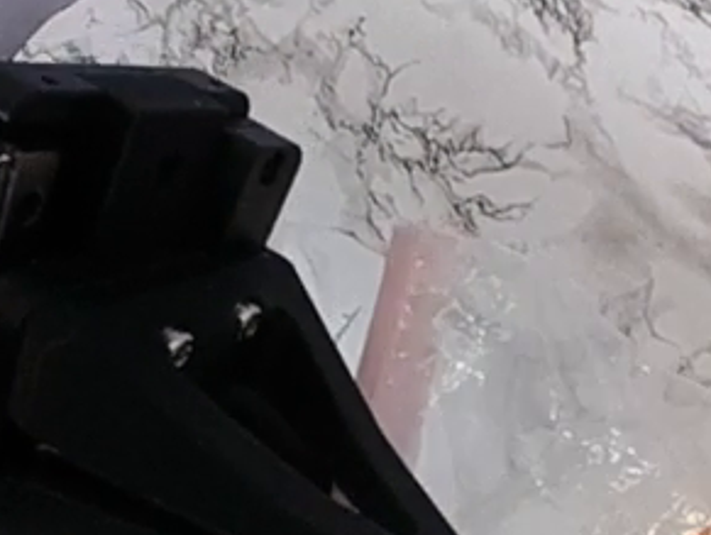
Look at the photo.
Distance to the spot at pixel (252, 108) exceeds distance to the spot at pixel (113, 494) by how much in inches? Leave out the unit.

13.7

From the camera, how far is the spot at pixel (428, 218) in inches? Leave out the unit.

15.3

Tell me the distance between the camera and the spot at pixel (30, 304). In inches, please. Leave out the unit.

4.7

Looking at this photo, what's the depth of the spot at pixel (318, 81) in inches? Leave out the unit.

18.1

